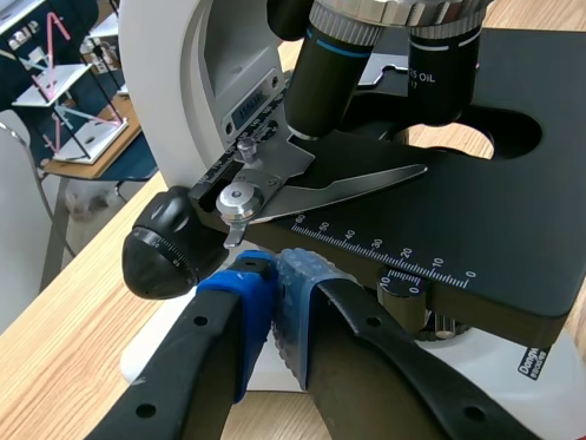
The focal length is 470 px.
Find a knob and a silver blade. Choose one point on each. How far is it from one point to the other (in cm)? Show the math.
Knob: pixel (171, 250), depth: about 24.5 cm
Silver blade: pixel (291, 199), depth: about 17.1 cm
Gap in the image plane: about 5.6 cm
Depth gap = 24.5 - 17.1 = 7.4 cm
Straight-line distance = sqrt(gap in the image plane^2 + depth gap^2) = sqrt(5.6^2 + 7.4^2) = 9.3 cm
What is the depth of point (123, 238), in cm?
48.3
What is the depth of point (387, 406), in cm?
8.4
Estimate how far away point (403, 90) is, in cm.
19.1
